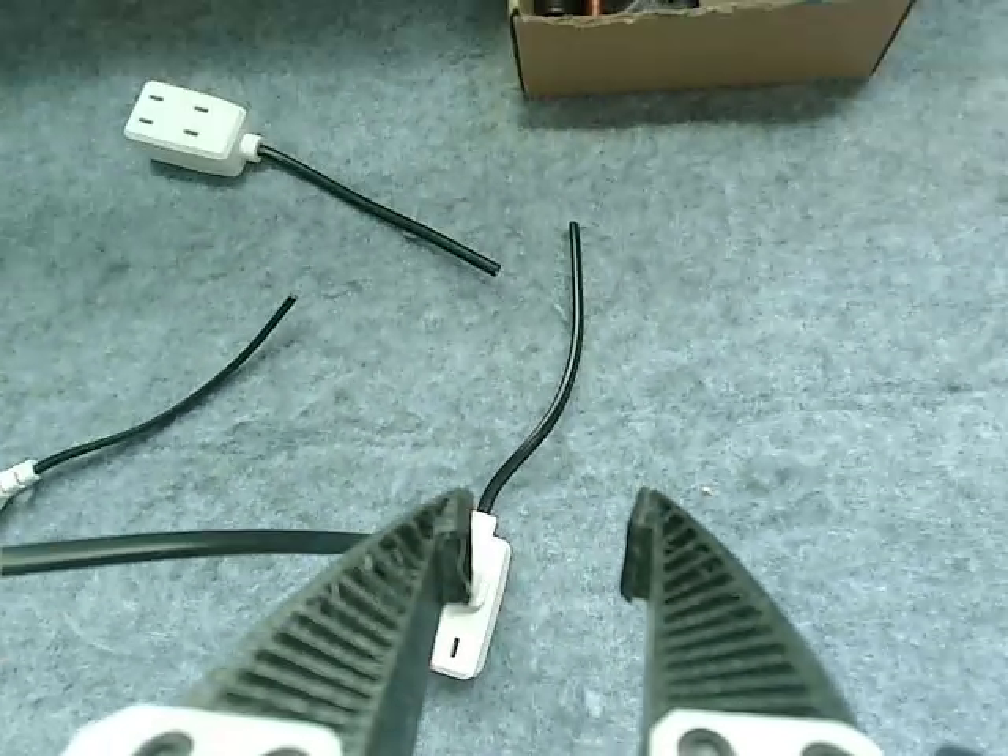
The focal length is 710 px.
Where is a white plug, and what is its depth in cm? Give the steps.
Position in the image: (191, 129)
Edge pixels: (132, 114), (257, 147)
Apparent span = sqrt((257 - 132)**2 + (147 - 114)**2) = 129 px
True span ~ 5.5 cm
Depth = focal length * true span / apparent span = 710 * 5.5 / 129 = 30.3 cm
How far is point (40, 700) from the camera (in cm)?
27.5
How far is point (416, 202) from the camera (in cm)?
31.2
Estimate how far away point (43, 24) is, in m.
0.361
